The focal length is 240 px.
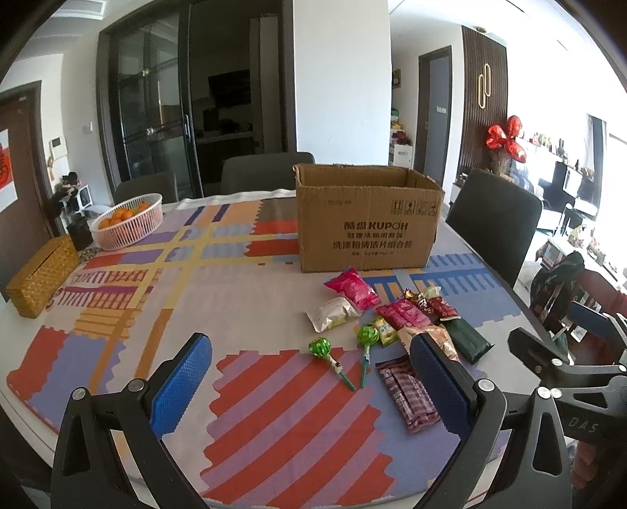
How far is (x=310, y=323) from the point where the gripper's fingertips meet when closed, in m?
0.191

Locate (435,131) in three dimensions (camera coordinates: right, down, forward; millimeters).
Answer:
(1857, -2008, 2816)

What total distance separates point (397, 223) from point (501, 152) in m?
2.705

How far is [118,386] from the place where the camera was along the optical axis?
0.211m

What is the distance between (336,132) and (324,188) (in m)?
1.244

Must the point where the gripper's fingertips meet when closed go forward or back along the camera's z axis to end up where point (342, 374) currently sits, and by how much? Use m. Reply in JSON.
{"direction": "forward", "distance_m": 0.119}

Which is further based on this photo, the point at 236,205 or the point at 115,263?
the point at 236,205

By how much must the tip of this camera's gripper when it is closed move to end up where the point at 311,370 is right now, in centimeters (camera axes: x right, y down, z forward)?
(0.2, 8.4, 12.6)

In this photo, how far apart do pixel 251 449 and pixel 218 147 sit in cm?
360.5

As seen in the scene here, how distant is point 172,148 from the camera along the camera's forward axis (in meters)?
1.403

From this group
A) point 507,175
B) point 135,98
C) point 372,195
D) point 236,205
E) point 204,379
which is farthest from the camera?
point 507,175

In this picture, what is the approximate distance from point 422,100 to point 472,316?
12.091 feet

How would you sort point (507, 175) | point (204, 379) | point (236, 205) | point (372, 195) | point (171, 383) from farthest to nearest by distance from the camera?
point (507, 175) → point (236, 205) → point (372, 195) → point (204, 379) → point (171, 383)

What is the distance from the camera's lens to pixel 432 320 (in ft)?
0.978

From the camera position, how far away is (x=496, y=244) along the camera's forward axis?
0.653 meters

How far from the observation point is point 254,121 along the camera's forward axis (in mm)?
1476

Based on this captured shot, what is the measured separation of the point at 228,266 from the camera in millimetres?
428

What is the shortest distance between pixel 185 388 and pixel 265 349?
21.3 cm

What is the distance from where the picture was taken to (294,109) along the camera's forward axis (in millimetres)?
1222

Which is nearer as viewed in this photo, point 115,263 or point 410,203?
point 410,203

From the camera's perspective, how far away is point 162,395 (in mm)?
60

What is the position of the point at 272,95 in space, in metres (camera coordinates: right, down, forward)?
(-0.246, -1.124, 1.278)

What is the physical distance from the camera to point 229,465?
0.529 ft

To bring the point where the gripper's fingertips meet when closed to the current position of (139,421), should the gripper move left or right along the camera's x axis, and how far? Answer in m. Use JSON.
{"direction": "left", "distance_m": 0.049}

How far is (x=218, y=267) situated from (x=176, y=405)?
379mm

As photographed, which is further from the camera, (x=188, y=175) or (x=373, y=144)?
(x=188, y=175)

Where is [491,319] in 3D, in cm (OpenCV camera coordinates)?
(28.6, 8.4, 29.6)
